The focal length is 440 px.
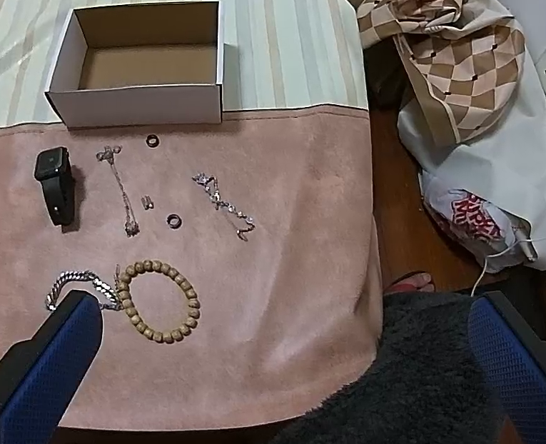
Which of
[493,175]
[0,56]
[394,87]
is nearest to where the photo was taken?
[0,56]

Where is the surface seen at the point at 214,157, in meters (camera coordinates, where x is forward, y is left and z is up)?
(0.445, 0.060, 0.065)

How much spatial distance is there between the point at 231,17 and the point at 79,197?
0.949ft

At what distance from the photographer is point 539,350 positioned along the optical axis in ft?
0.26

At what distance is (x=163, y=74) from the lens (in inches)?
18.56

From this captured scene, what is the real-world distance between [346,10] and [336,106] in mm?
154

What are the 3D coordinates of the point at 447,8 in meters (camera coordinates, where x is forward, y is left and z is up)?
(0.753, -0.349, 0.419)

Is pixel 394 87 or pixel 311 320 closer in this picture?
pixel 311 320

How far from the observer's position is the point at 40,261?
0.39 metres

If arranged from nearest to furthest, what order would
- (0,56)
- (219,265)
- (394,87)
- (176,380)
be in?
(176,380) → (219,265) → (0,56) → (394,87)

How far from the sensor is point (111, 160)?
43.4cm

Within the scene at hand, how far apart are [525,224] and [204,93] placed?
0.61 metres

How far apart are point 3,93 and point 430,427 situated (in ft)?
1.84

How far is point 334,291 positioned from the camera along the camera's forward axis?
1.332 feet

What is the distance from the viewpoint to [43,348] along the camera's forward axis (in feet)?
0.28

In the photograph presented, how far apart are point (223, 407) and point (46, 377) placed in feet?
1.02

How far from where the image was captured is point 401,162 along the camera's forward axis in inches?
37.39

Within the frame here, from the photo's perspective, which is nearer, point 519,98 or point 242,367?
point 242,367

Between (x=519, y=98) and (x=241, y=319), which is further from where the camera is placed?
(x=519, y=98)

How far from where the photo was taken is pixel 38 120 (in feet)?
1.45

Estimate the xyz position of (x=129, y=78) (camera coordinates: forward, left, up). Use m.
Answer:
(0.467, 0.166, 0.160)

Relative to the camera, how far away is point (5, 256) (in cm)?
38.9

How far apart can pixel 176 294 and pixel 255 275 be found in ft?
0.24
